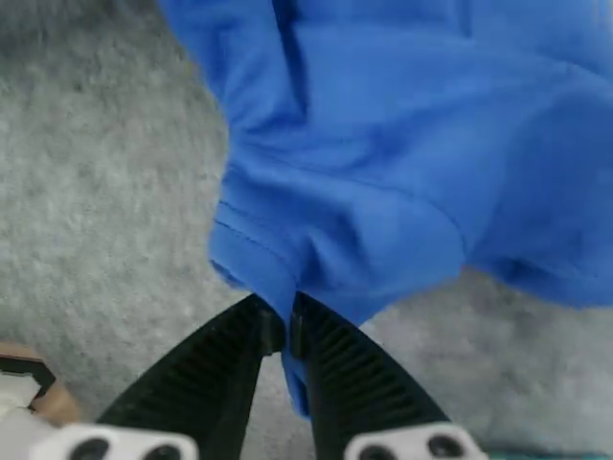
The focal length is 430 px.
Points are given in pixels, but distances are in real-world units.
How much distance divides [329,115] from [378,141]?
21mm

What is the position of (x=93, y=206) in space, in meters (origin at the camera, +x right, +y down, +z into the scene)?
(-0.104, -0.011, 0.203)

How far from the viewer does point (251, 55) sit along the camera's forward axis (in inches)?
6.33

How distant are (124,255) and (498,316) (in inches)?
7.83

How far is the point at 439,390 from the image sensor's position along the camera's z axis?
0.837ft

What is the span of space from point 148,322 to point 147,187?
0.246ft

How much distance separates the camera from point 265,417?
0.258m

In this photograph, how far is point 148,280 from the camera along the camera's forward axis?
0.719ft

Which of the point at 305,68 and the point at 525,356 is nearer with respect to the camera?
the point at 305,68

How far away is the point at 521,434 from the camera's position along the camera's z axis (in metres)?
0.272

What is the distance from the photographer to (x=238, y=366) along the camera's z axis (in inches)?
3.97

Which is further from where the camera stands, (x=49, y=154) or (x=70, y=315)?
(x=70, y=315)

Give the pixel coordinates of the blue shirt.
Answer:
(402,154)

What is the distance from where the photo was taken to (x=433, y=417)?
3.25 inches

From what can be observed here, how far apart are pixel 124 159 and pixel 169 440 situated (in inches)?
6.03

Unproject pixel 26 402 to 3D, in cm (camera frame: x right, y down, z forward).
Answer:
(-15.7, 9.3, 23.3)

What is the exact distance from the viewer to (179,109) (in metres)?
0.188

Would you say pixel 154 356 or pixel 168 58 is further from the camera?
pixel 154 356
